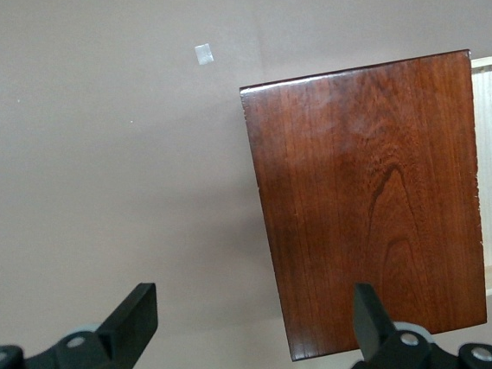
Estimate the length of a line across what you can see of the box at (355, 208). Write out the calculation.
True size ≈ 25.1 cm
Edges: (265, 224), (477, 188)
Size in the image = √((477 - 265)² + (224 - 188)²) = 215 px
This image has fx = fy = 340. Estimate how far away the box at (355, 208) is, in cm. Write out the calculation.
Depth = focal length · true size / size in the image = 340 · 25.1 / 215 = 39.7 cm
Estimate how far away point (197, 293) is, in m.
0.615
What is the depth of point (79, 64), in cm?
53.8
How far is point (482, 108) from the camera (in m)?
0.470
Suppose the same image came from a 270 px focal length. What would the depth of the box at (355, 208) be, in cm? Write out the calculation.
Depth = focal length · true size / size in the image = 270 · 25.1 / 215 = 31.5 cm
